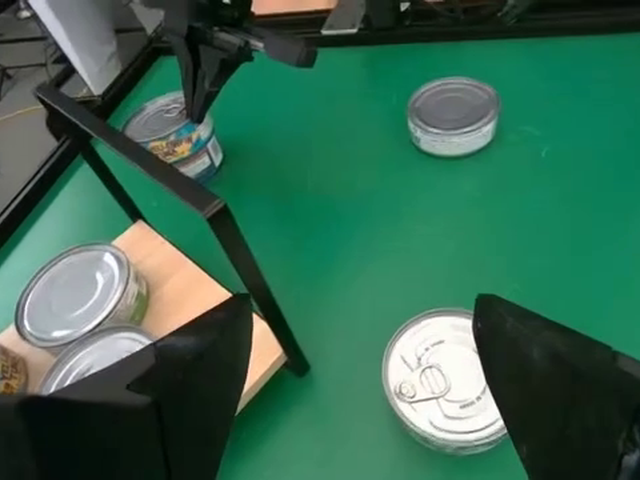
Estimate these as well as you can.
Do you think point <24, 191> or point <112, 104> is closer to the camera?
point <24, 191>
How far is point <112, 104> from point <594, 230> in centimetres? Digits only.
59.7
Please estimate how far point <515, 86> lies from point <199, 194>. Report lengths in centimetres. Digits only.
41.3
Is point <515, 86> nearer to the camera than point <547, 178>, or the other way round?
point <547, 178>
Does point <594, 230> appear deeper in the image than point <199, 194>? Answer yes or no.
yes
